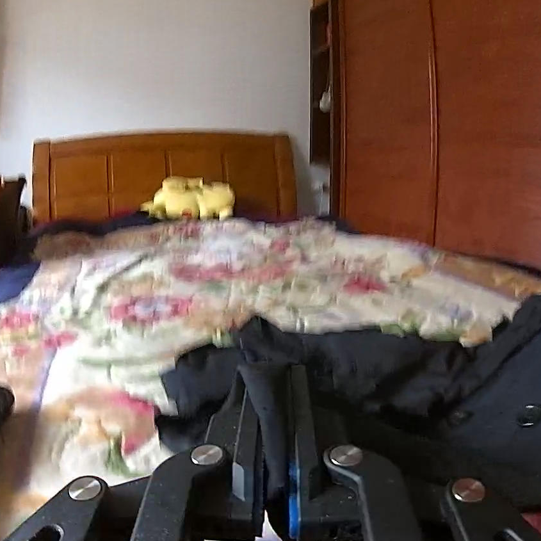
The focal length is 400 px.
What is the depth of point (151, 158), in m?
1.862
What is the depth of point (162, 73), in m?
1.835
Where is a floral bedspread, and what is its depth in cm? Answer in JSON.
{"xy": [107, 312], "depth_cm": 79.6}
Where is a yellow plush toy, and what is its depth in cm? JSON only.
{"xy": [182, 196], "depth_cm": 176.1}
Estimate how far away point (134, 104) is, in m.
1.821
